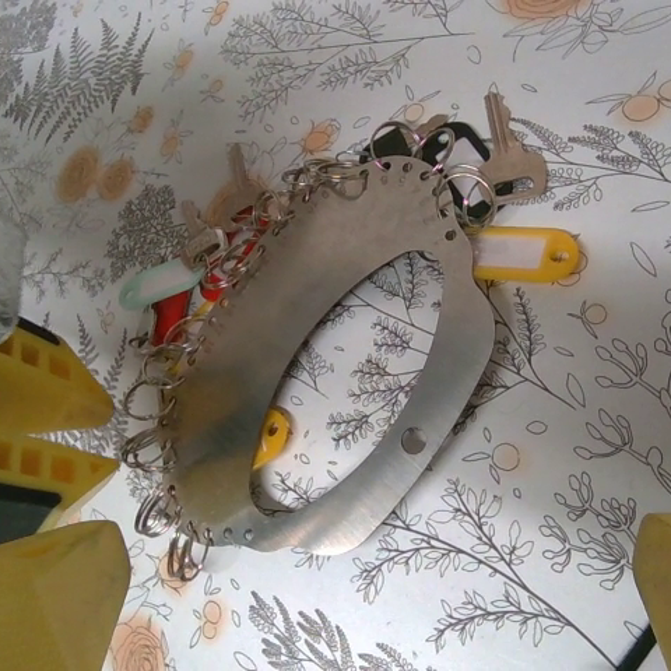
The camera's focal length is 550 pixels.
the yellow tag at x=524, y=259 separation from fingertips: 0.13 metres
